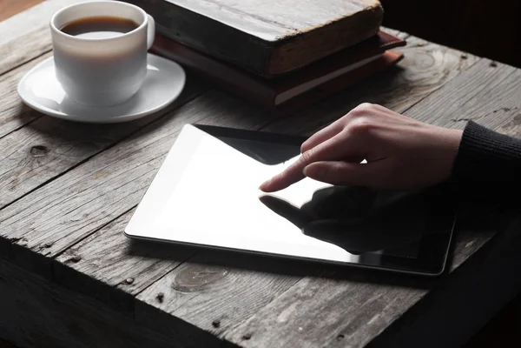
the tablet overall length (mm) = 234
the white saucer length estimate (mm) = 146
the tablet observed depth (mm) = 928
